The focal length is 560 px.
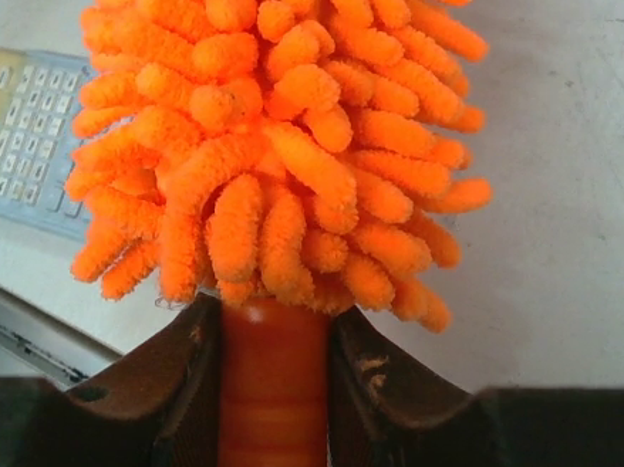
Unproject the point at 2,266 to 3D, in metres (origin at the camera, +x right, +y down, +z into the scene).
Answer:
(-0.146, 0.015, 0.258)

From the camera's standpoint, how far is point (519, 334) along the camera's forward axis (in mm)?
202

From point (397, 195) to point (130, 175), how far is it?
0.05 m

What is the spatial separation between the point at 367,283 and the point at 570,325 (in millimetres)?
120

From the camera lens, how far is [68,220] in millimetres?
236

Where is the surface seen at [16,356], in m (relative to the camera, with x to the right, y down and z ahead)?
(-0.133, 0.056, 0.246)

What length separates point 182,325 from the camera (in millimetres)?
112

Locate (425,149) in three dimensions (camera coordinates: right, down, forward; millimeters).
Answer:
(23, -17, 114)

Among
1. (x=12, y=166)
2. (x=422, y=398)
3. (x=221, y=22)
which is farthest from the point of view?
(x=12, y=166)

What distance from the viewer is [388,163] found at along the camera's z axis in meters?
0.12

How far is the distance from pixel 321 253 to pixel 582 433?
0.07 meters

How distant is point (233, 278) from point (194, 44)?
1.84 inches

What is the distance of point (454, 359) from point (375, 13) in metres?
0.13

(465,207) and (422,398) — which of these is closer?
(422,398)

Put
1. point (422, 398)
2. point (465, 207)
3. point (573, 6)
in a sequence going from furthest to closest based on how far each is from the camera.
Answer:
point (573, 6) > point (465, 207) > point (422, 398)

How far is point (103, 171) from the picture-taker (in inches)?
4.26

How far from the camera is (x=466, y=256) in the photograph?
0.21 meters

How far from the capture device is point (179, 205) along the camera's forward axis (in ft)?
0.33

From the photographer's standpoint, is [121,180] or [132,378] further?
[121,180]

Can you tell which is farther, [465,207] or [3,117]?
[3,117]

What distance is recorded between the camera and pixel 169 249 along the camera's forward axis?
101 millimetres

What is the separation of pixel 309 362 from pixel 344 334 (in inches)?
0.42

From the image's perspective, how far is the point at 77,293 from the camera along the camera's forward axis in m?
0.24
